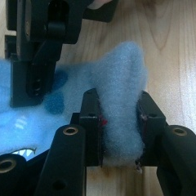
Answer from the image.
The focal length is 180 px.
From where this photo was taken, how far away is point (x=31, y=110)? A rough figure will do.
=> About 104 mm
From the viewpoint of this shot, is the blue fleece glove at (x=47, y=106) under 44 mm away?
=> No
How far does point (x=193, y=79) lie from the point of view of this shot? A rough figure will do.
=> About 116 mm
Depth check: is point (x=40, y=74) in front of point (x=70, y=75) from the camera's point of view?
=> Yes
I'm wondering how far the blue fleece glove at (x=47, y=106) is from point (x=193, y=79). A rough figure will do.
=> About 94 mm
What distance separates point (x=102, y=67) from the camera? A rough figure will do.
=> About 97 mm
